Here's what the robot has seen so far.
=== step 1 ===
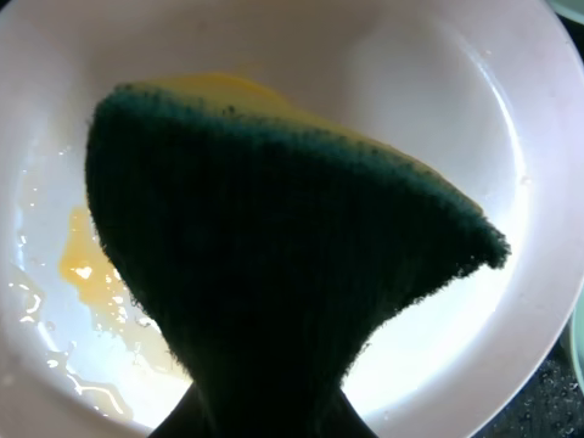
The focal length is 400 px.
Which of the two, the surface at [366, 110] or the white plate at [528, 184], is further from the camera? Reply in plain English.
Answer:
The more distant is the white plate at [528, 184].
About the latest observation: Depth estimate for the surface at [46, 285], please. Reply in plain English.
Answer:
114mm or so.
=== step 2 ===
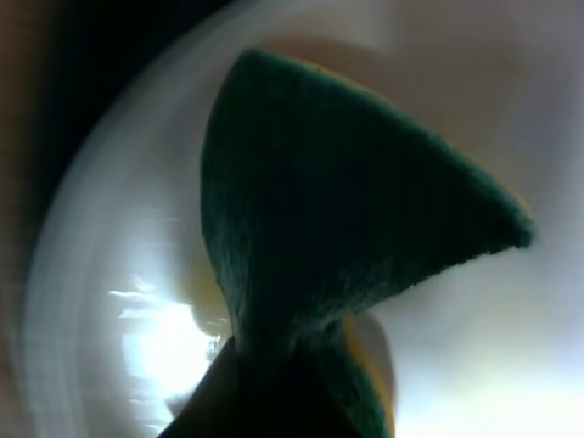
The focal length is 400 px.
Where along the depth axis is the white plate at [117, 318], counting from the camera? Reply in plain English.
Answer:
It's about 115mm away.
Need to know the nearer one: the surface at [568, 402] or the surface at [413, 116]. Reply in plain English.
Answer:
The surface at [413, 116] is closer to the camera.
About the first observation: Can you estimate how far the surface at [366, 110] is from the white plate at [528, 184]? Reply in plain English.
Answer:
roughly 65mm
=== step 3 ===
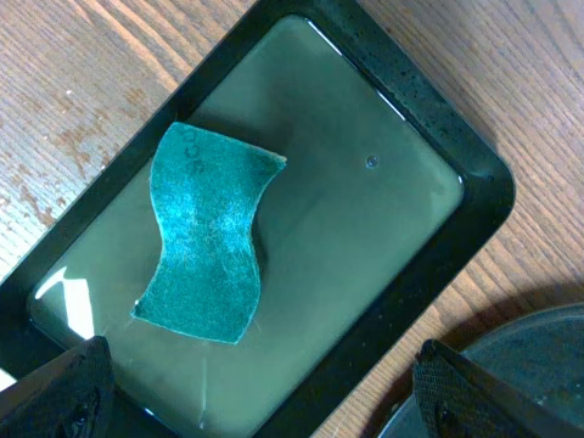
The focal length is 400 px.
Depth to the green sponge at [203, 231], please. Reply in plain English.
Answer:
Its depth is about 220mm.
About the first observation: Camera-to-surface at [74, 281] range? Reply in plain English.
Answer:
Roughly 115mm from the viewpoint.
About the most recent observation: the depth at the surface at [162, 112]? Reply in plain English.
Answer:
Estimated at 204mm.
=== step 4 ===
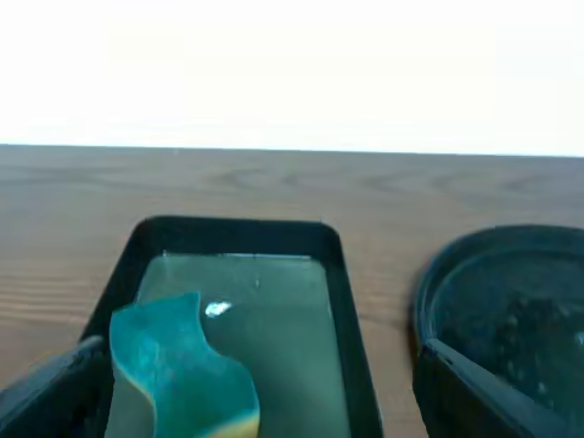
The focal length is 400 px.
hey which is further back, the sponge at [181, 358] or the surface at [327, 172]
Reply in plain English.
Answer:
The surface at [327, 172] is the farther one.
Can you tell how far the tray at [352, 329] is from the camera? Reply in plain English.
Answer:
I'd say 293mm.
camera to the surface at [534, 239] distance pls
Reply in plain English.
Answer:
Looks like 440mm.
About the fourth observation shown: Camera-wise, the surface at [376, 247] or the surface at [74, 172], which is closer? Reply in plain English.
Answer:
Should be the surface at [376, 247].
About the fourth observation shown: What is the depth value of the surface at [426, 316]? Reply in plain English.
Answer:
Estimated at 333mm.
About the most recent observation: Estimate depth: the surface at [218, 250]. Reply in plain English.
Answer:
Maybe 393mm.
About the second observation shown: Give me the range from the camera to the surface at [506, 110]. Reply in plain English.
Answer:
The depth is 112mm.
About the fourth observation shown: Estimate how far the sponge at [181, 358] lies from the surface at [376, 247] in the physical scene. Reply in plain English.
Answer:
roughly 242mm
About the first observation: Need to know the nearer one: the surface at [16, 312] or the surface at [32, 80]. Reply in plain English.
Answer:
The closer one is the surface at [32, 80].
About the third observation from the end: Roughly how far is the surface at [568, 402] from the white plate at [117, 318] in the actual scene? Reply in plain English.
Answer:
Looks like 150mm.
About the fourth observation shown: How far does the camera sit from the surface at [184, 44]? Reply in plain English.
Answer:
That's 499mm.
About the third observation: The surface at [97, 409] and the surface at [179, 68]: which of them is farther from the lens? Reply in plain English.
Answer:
I'd go with the surface at [179, 68].
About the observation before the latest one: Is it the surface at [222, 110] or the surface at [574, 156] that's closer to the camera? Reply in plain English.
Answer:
The surface at [222, 110] is nearer the lens.
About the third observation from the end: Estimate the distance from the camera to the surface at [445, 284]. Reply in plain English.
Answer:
It's 128mm away.
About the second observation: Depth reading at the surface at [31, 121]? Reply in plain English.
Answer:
98mm.
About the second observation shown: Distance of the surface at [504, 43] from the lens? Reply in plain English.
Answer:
About 108mm from the camera.
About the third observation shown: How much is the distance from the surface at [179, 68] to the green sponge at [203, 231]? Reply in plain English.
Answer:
Estimated: 103mm.
